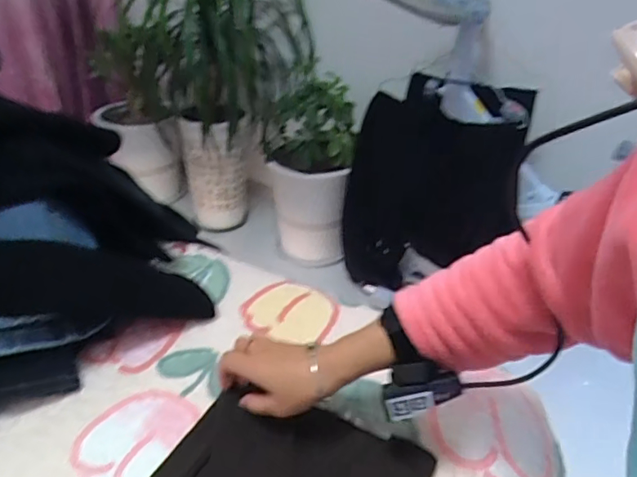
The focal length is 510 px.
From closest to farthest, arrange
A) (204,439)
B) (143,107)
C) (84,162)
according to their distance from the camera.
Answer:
(204,439) < (84,162) < (143,107)

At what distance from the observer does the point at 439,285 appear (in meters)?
0.423

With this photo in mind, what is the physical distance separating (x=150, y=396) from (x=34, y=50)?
1574 millimetres

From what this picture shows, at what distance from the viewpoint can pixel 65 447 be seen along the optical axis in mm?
491

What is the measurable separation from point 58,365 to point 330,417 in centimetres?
30.6

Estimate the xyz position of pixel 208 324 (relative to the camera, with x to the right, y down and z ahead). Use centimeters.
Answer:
(-13.7, 10.7, 62.8)

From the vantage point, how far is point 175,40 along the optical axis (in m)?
1.457

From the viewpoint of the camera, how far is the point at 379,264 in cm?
153.1

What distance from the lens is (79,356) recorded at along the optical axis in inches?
22.86

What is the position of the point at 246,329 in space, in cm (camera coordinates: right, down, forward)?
(-9.0, 11.3, 62.9)

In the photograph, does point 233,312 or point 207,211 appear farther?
point 207,211

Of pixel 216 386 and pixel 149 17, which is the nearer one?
pixel 216 386

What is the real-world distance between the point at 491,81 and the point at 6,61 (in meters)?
1.529

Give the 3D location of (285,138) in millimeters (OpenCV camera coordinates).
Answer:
(-95, -286, 1445)

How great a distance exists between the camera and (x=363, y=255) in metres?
1.527

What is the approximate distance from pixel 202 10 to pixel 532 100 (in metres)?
0.963

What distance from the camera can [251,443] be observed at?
482 mm

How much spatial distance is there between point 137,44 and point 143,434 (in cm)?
131.8

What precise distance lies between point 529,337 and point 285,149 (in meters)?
1.144

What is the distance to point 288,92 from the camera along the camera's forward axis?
4.710 ft

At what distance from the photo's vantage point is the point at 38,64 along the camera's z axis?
1711 millimetres

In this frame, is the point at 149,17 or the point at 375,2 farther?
the point at 149,17

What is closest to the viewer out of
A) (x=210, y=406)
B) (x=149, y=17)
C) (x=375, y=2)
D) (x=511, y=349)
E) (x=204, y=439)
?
(x=511, y=349)
